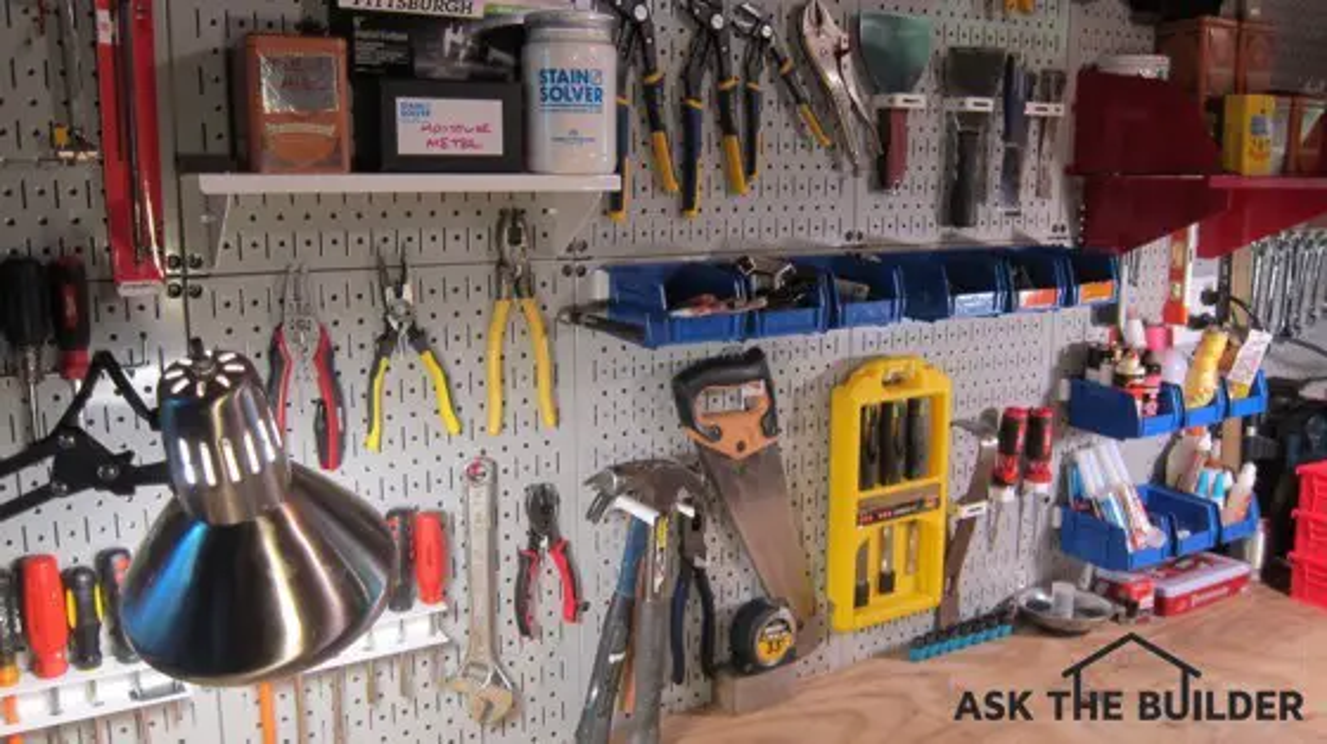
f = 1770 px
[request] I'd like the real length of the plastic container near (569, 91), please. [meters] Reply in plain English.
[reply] 0.17 m or so.
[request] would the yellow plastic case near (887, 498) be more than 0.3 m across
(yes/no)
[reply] No.
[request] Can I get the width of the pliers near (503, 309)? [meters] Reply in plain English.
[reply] Something like 0.06 m.
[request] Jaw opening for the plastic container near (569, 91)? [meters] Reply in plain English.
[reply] Approximately 0.09 m.
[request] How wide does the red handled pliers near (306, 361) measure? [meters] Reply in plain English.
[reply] 0.07 m wide.
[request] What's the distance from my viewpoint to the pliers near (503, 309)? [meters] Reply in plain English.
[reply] That's 1.94 m.
